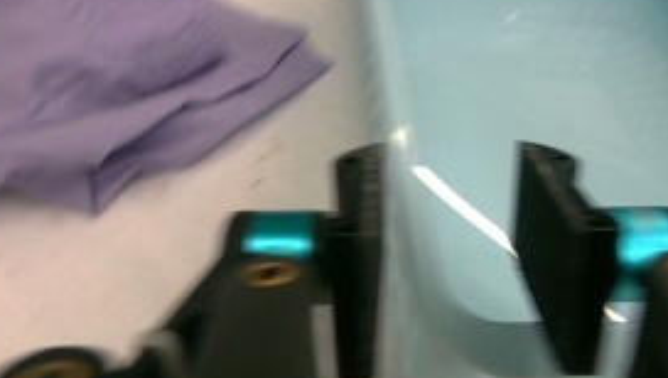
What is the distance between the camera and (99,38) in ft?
0.737

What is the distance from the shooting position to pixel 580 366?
0.084 m

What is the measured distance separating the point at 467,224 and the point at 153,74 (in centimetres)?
14.1

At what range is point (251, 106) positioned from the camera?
0.243 meters

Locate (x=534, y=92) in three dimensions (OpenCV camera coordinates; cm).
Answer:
(9.7, -4.7, 25.1)

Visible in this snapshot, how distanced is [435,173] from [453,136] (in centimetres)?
2.4

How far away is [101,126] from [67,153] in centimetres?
1.8

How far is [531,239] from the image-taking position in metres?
0.100

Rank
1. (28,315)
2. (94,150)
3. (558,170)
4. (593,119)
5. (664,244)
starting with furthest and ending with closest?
1. (593,119)
2. (94,150)
3. (28,315)
4. (558,170)
5. (664,244)

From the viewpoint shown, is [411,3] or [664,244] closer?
[664,244]

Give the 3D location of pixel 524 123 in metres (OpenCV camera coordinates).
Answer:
(0.089, -0.030, 0.240)

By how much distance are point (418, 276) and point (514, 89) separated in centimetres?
18.1

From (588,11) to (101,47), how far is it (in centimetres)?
24.4

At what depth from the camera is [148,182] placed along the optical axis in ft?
0.702

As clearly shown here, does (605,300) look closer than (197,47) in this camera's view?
Yes

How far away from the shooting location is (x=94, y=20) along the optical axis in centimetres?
23.3

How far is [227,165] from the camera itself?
8.69 inches

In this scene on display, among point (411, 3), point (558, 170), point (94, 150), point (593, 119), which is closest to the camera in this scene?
point (558, 170)

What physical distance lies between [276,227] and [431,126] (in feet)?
0.545

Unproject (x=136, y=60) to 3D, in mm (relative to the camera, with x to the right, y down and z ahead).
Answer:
(-77, -51, 227)

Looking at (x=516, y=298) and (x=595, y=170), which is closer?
(x=516, y=298)

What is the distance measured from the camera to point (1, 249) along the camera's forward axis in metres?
0.193

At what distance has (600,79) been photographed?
0.257 meters
